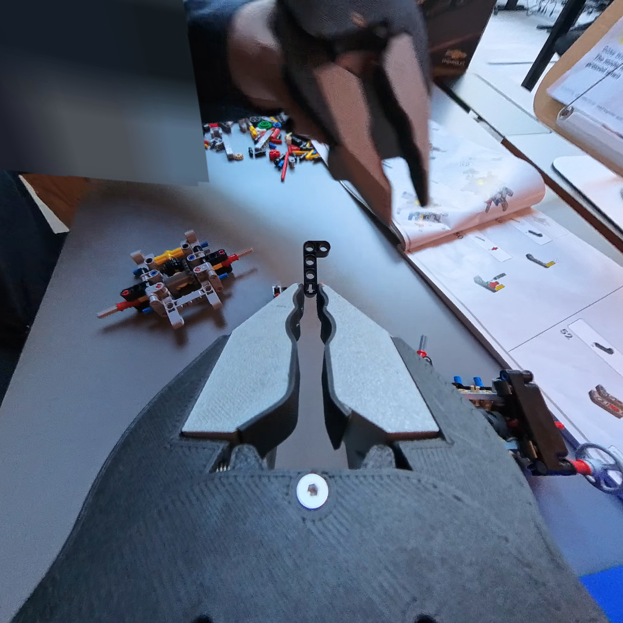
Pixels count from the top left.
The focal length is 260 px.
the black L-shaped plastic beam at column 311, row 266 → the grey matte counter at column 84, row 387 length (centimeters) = 18.9
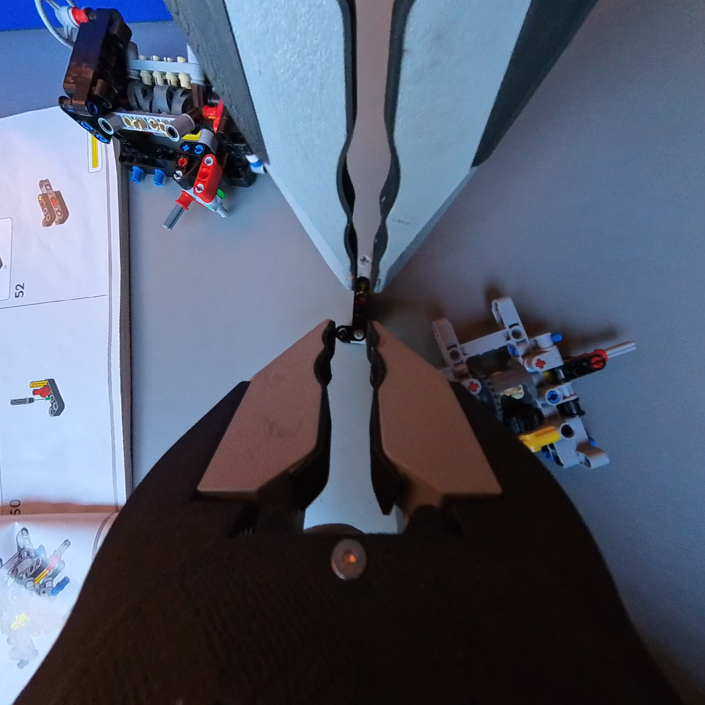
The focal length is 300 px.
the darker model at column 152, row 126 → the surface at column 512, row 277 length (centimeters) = 21.2
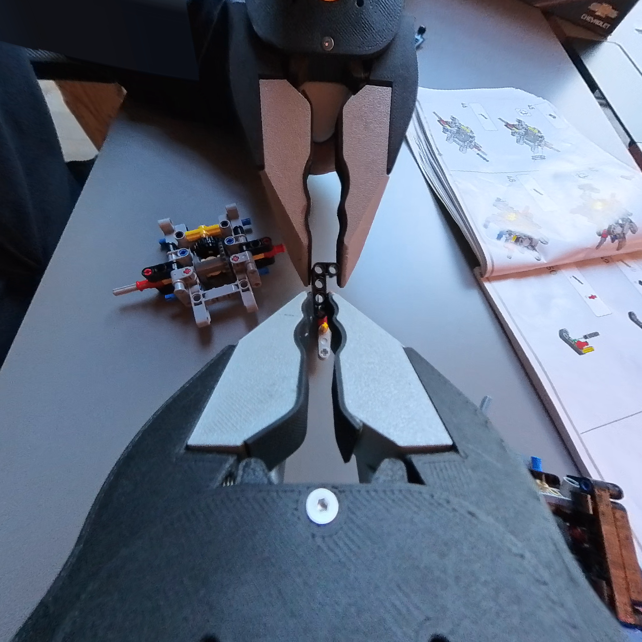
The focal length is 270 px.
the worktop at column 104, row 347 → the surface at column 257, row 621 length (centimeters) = 19.7
